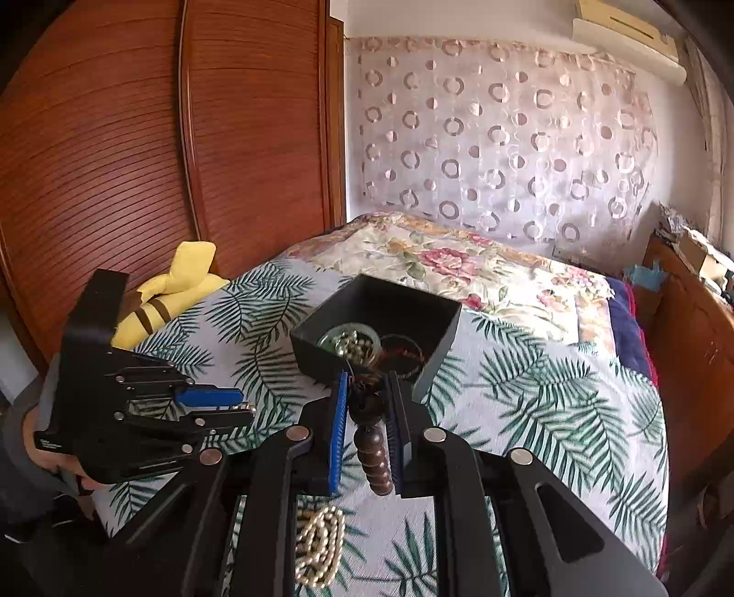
Judging by eye, the spot at pixel (203, 519) is 4 cm from the camera.
The camera is separated from the spot at pixel (423, 308) by 31 cm.
Comparing how far the spot at pixel (572, 161) and the spot at pixel (242, 202) are from the camera, the farther is the spot at pixel (572, 161).
The depth gap between the spot at pixel (224, 336) and the farther spot at pixel (147, 155) is 23 cm.
The estimated depth of the spot at pixel (487, 141) from the camera is 155 cm.
The spot at pixel (423, 308) and the spot at pixel (487, 141) are 186 cm apart.
As the crow flies, the spot at pixel (242, 202) to the spot at pixel (224, 336) is 80 cm.
